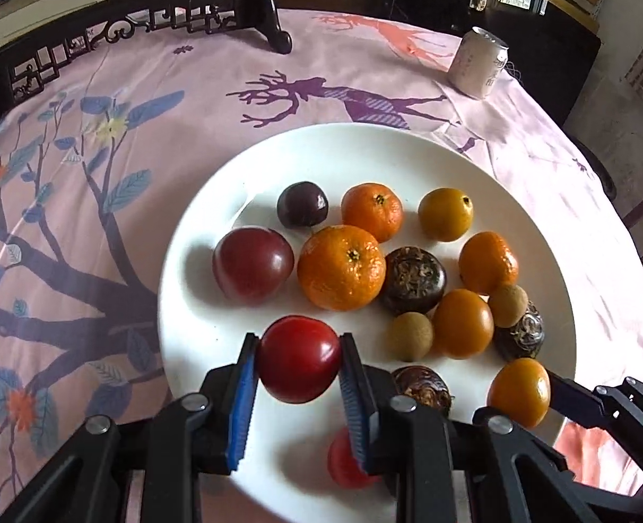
Question: how far away is the spot at pixel (58, 264) from the camera in this shot
Answer: It's roughly 6.4 in from the lens.

Question: how far away is the spot at pixel (320, 246) from the camera in this shot
Answer: It's roughly 6.2 in from the lens.

Question: how far away is the spot at pixel (414, 2) from the camera in this shot
Answer: It's roughly 80.6 in from the lens.

Question: how far away is the spot at pixel (150, 177) from the camera in this shot
Answer: It's roughly 8.1 in from the lens.

Question: how far away is the spot at pixel (458, 68) from the camera in this shot
Answer: It's roughly 13.6 in from the lens.

Question: how far away is the spot at pixel (211, 349) from the camera in this shot
Answer: It's roughly 5.7 in from the lens.

